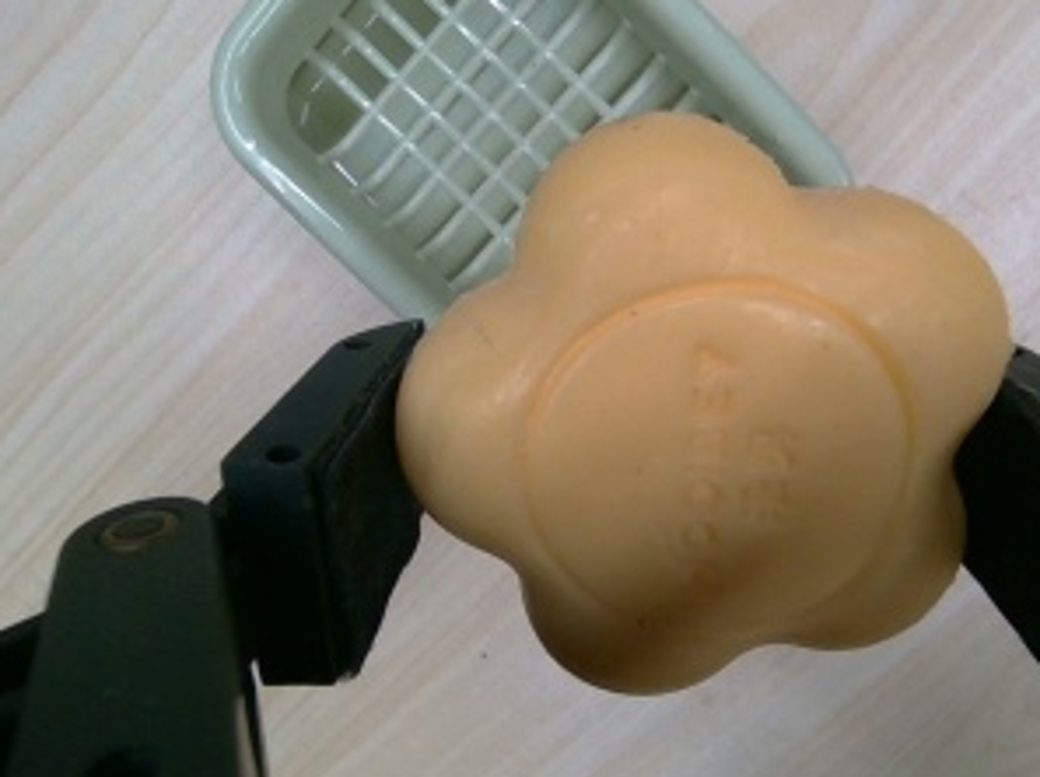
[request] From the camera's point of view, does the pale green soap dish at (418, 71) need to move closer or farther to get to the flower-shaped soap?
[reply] closer
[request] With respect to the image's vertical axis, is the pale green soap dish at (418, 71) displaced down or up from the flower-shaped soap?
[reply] up
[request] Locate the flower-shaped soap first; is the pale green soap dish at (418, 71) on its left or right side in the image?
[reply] left
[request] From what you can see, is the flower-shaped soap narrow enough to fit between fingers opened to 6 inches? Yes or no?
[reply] yes
